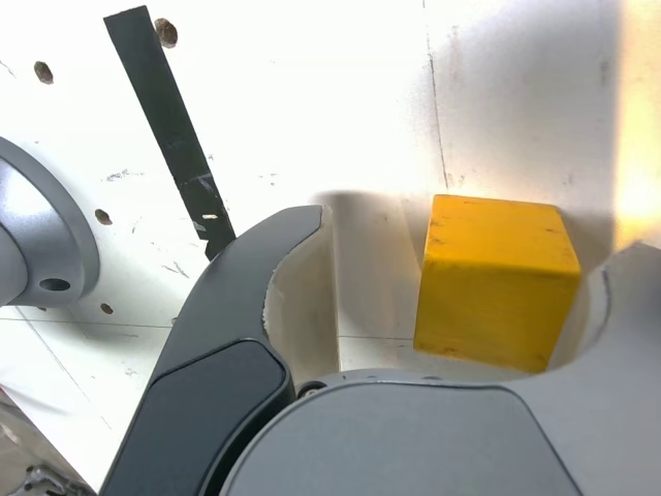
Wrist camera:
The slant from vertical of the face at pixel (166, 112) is 90 degrees.
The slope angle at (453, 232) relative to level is 88 degrees.
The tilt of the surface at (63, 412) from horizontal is 0 degrees.
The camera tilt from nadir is 37 degrees.
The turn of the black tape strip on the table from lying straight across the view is 76 degrees.
